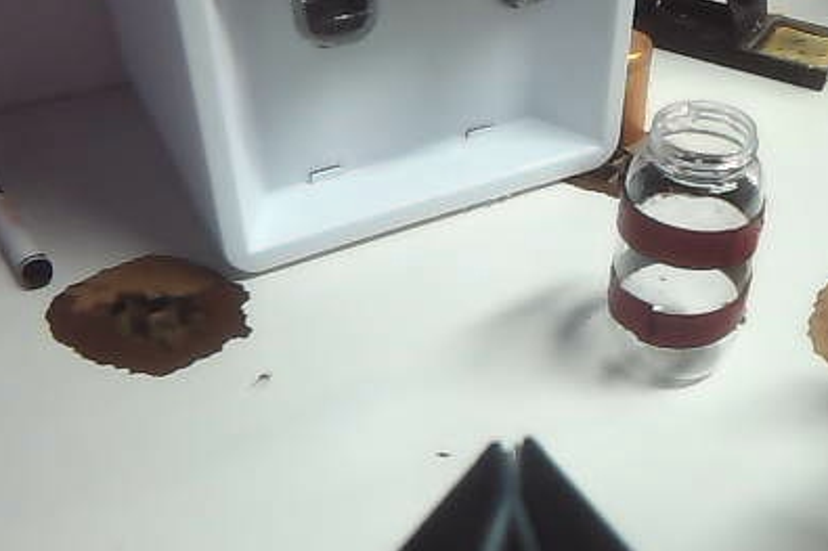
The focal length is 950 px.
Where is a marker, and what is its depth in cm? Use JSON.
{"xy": [32, 269], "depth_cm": 52.3}
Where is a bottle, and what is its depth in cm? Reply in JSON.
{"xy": [692, 200], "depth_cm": 40.3}
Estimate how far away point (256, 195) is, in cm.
53.9
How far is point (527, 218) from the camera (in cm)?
57.2
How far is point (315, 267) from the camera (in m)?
0.536
